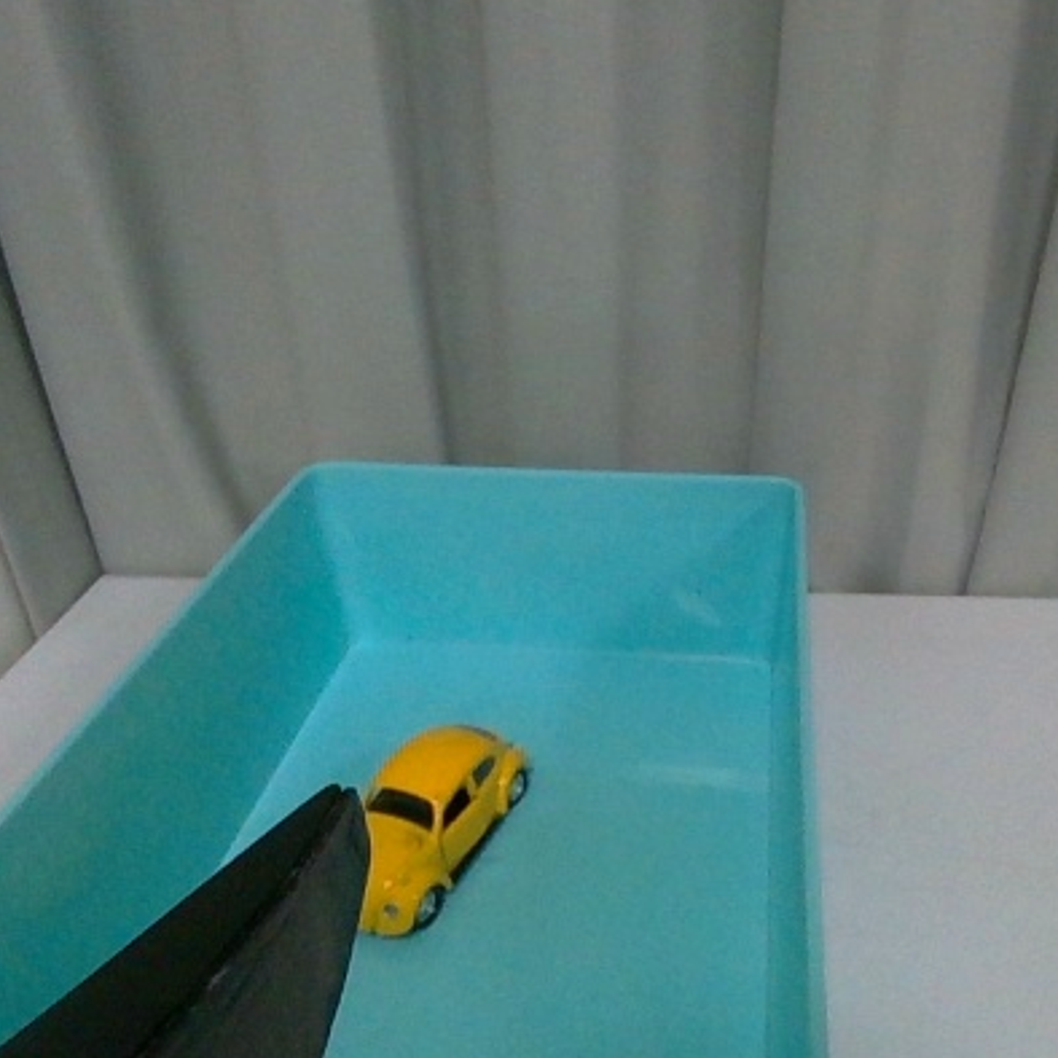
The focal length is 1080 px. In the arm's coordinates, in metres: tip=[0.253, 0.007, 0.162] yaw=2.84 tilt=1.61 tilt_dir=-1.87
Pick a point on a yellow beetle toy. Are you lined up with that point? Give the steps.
Yellow beetle toy: at (439, 828)
Going straight down, the gripper lands: below the picture
Gap right in the picture ~ -0.092 m
Gap up in the picture ~ 0.213 m
Picture right, in the arm's axes = (cos(yaw), sin(yaw)) = (cos(2.84), sin(2.84)) = (-0.955, 0.297)
Picture up, in the arm's axes = (-sin(yaw), cos(yaw)) = (-0.297, -0.955)
Move = gap right * picture right + gap up * picture up = -0.092 * (-0.955, 0.297) + 0.213 * (-0.297, -0.955) = (0.025, -0.231) m
Goal = tip + move = (0.253, 0.007) + (0.025, -0.231) = (0.278, -0.224) m
Length of the move = sqrt(0.025**2 + (-0.231)**2) = 0.232 m
Lined up (within 0.02 m)? 0.232 >= 0.02, so no
